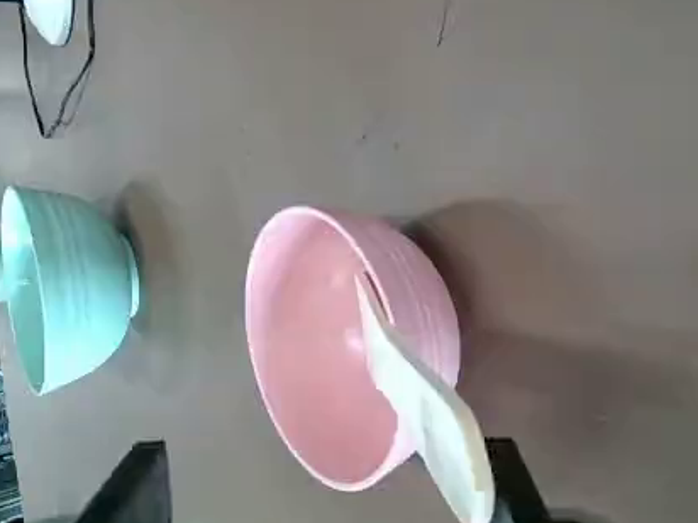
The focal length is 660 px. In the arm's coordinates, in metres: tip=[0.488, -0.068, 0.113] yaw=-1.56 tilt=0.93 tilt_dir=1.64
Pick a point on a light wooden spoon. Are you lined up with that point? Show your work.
Light wooden spoon: pixel (422, 407)
Going straight down, the gripper lands at: (423, 418)
Offset right in the picture ≈ 0.006 m
Offset up in the picture ≈ 0.007 m
Picture right, in the arm's axes = (cos(yaw), sin(yaw)) = (cos(-1.56), sin(-1.56)) = (0.011, -1.000)
Picture up, in the arm's axes = (-sin(yaw), cos(yaw)) = (1.000, 0.011)
Move = offset right × picture right + offset up × picture up = 0.006 × (0.011, -1.000) + 0.007 × (1.000, 0.011) = (0.007, -0.006) m
New position = tip + move = (0.488, -0.068) + (0.007, -0.006) = (0.495, -0.074) m
Distance to move = √(0.007² + (-0.006)²) = 0.009 m
Lined up (within 0.02 m)? 0.009 < 0.02, so yes
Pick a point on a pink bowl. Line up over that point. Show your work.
Pink bowl: pixel (331, 347)
Going straight down, the gripper lands at: (423, 418)
Offset right in the picture ≈ -0.140 m
Offset up in the picture ≈ -0.034 m, after correcting for the viewing angle (in raw pixels, the point is above the landing spot)
Picture right, in the arm's axes = (cos(yaw), sin(yaw)) = (cos(-1.56), sin(-1.56)) = (0.011, -1.000)
Picture up, in the arm's axes = (-sin(yaw), cos(yaw)) = (1.000, 0.011)
Move = offset right × picture right + offset up × picture up = -0.140 × (0.011, -1.000) + (-0.034) × (1.000, 0.011) = (-0.036, 0.140) m
New position = tip + move = (0.488, -0.068) + (-0.036, 0.140) = (0.452, 0.072) m
Distance to move = √((-0.036)² + 0.140²) = 0.145 m
Lined up before the move (within 0.02 m)? 0.145 ≥ 0.02, so no
